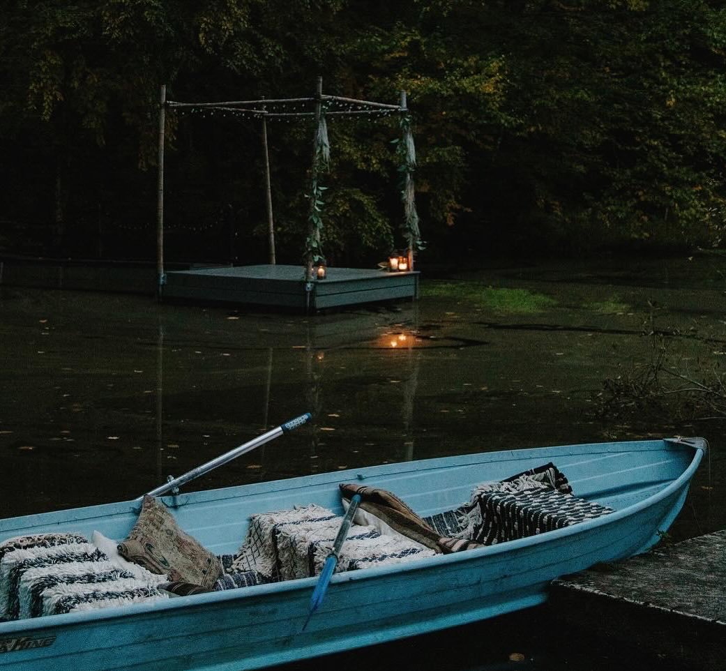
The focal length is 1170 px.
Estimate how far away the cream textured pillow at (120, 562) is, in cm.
502.7
